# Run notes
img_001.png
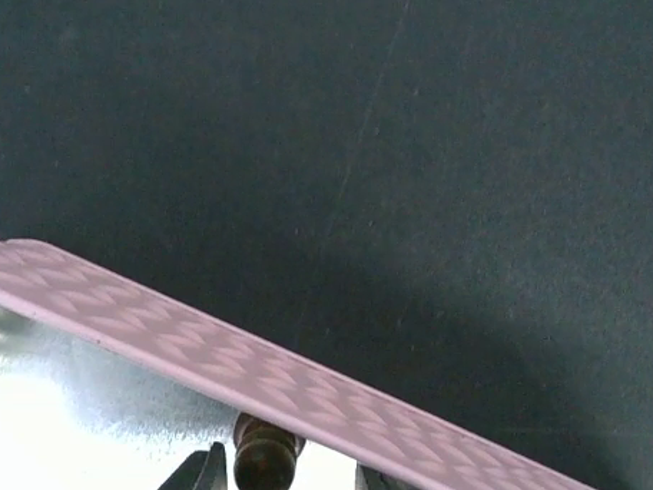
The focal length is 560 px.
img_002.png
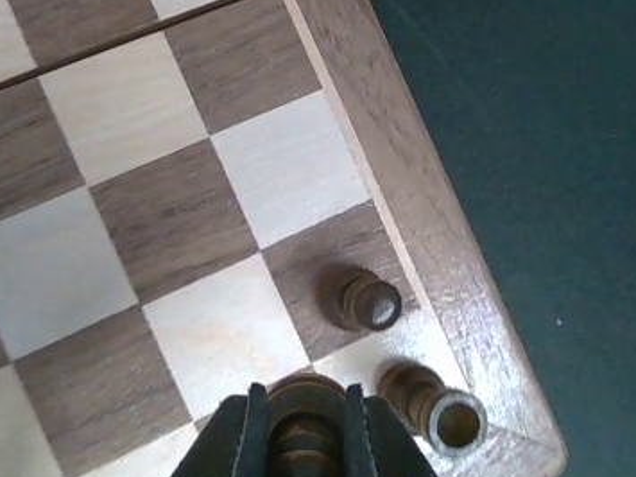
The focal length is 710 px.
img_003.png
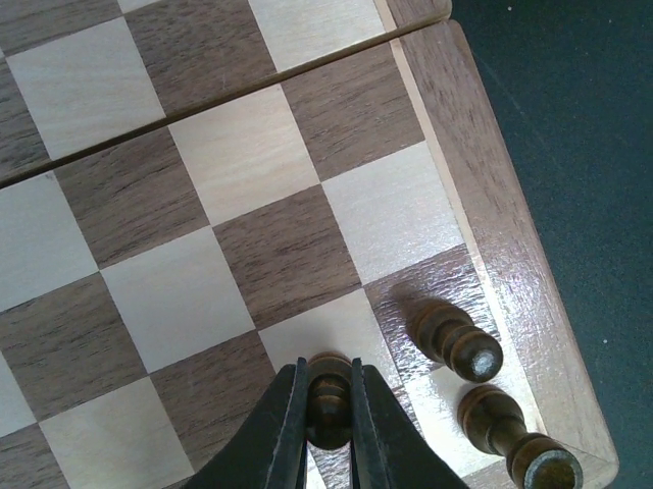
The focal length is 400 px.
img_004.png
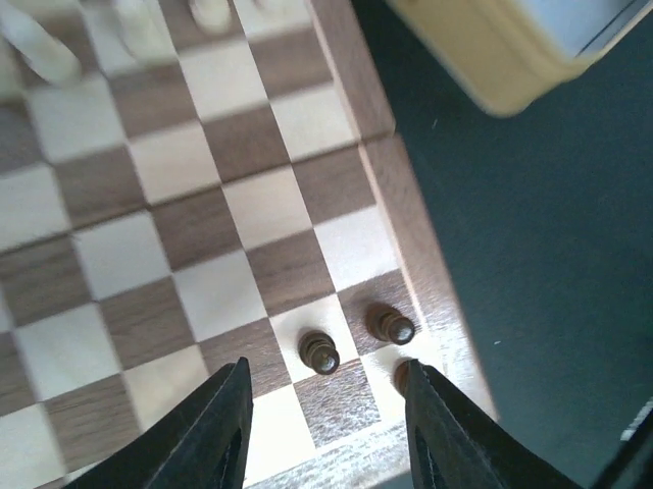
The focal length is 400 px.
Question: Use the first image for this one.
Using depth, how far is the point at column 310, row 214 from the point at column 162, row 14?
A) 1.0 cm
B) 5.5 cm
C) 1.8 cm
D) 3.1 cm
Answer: B

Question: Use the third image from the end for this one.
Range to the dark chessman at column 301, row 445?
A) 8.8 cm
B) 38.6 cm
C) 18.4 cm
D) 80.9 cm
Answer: A

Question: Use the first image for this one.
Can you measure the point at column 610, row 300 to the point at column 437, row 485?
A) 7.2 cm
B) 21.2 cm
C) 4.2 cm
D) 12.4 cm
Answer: A

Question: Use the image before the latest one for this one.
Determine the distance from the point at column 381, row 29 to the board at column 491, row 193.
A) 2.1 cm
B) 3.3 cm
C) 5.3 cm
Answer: C

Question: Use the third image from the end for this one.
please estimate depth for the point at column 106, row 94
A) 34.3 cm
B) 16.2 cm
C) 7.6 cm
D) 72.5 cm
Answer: B

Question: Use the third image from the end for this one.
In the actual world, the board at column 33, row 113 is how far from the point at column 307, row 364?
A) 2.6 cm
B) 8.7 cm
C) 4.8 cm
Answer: B

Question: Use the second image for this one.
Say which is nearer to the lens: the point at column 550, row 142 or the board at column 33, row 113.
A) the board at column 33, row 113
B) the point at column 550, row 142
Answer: A

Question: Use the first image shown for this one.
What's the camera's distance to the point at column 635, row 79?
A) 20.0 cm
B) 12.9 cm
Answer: B

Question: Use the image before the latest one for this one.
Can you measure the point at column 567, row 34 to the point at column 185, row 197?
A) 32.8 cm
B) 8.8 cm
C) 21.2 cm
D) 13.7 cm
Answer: D

